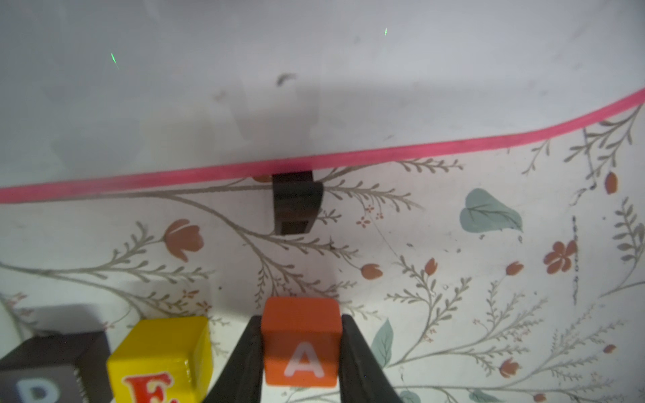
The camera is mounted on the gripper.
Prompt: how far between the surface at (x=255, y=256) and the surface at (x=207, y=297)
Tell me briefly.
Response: The 3D distance between the surface at (x=255, y=256) and the surface at (x=207, y=297) comes to 2.7 centimeters.

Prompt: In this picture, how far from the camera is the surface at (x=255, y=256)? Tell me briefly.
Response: The depth of the surface at (x=255, y=256) is 9.6 centimeters.

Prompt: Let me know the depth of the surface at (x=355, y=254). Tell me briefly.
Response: Looking through the camera, the surface at (x=355, y=254) is about 9.9 centimeters away.

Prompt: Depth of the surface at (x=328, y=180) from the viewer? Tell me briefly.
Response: The surface at (x=328, y=180) lies at roughly 9.2 centimeters from the camera.

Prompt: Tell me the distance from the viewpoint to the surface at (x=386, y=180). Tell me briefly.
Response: The z-distance from the camera to the surface at (x=386, y=180) is 9.4 centimeters.

